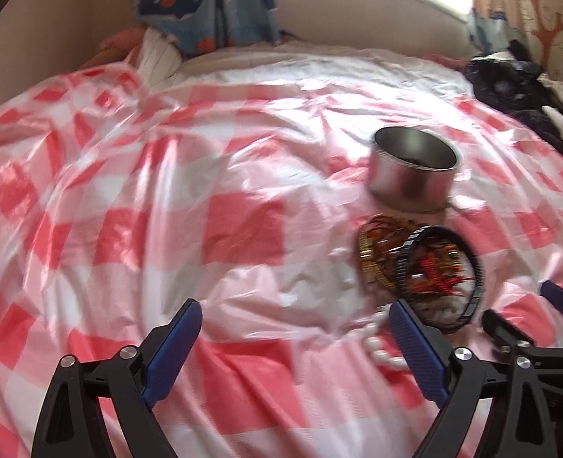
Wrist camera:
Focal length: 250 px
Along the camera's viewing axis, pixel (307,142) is 25.8cm out.
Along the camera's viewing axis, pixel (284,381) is 10.5cm out.
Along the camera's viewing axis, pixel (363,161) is 27.1cm out.
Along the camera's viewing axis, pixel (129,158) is 23.7cm out.
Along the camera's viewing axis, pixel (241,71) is 59.4cm out.
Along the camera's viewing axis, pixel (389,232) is 17.6cm out.
